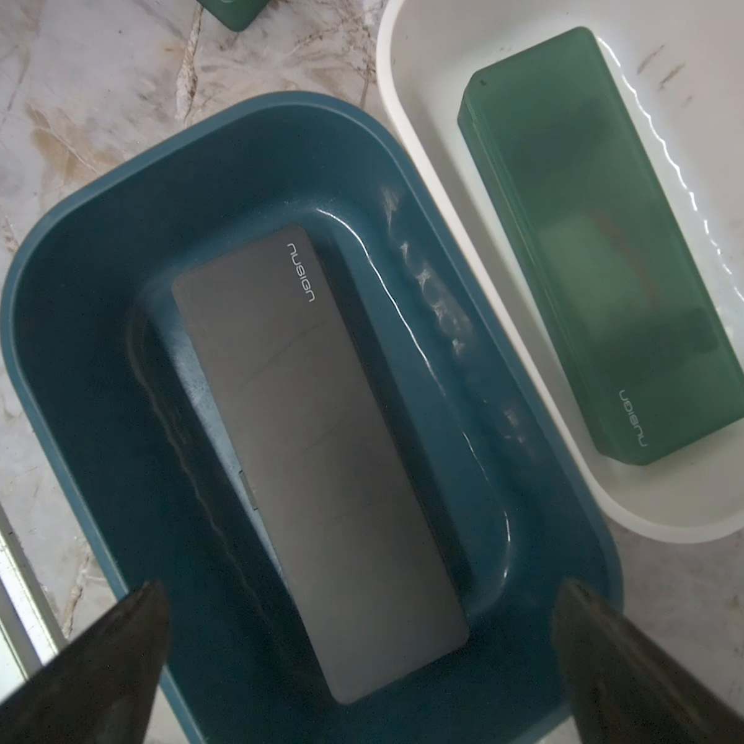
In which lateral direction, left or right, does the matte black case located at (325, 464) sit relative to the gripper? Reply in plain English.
To line up with the matte black case located at (325, 464), the gripper must shift left.
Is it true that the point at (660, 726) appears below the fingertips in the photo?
Yes.
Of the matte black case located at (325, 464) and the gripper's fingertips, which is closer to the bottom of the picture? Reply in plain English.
The gripper's fingertips are closer to the bottom edge than the matte black case located at (325, 464).
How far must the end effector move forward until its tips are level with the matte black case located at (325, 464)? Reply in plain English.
The along-axis distance from the fingertips to the matte black case located at (325, 464) works out to 9.1 cm.
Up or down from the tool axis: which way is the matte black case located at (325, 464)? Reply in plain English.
For pointing at the matte black case located at (325, 464), the required vertical shift in the gripper frame is down.
